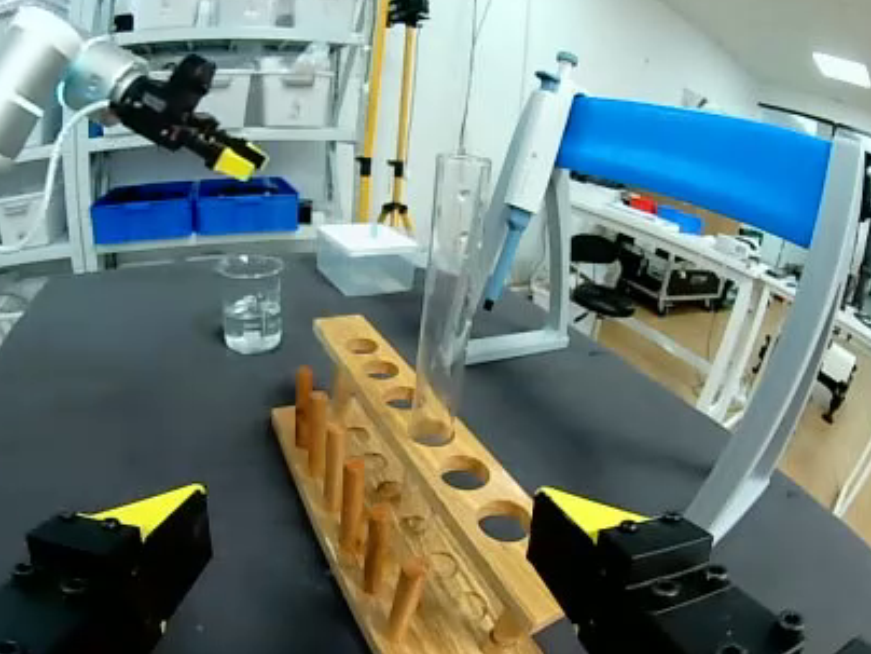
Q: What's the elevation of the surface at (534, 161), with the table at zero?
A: 20.3 cm.
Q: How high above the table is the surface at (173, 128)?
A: 21.4 cm.
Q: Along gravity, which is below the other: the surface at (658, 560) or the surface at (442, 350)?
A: The surface at (442, 350).
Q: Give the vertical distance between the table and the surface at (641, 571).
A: 16.0 cm.
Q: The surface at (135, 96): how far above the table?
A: 25.8 cm.
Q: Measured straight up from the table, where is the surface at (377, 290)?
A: 0.0 cm.
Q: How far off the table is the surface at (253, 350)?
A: 0.0 cm.
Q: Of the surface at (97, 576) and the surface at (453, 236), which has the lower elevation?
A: The surface at (97, 576).
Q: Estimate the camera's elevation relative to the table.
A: 21.6 cm.
